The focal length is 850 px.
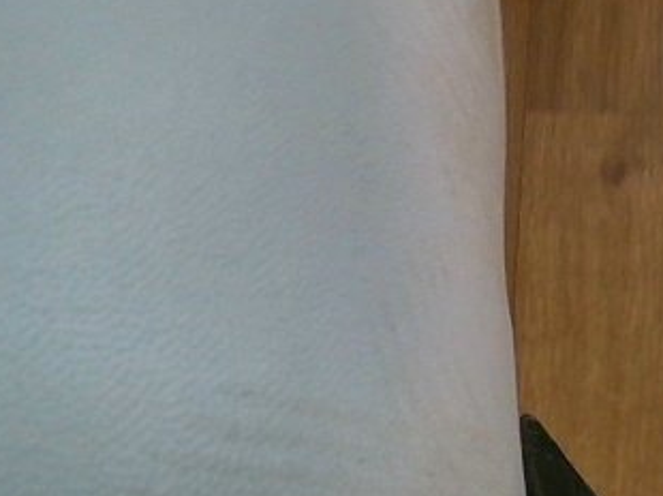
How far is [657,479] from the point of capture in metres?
0.316

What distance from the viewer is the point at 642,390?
327mm

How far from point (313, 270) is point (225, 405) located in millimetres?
12

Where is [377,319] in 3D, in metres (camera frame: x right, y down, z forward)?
(0.004, 0.006, 0.068)

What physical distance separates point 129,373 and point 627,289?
0.310 metres

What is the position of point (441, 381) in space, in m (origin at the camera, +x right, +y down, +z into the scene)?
(0.009, 0.011, 0.071)

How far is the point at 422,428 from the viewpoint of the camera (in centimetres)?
7.0

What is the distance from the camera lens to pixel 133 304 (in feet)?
0.206

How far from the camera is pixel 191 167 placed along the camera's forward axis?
66 millimetres

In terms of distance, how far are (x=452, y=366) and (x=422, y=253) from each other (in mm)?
10

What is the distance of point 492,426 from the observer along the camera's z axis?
0.246ft

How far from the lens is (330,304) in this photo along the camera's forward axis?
0.066m

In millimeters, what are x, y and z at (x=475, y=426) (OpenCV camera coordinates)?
(13, 16, 74)

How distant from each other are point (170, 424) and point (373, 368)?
0.64 inches

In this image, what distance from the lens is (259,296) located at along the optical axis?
0.065m

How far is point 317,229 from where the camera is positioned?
0.220 ft

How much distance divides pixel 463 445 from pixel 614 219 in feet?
0.984
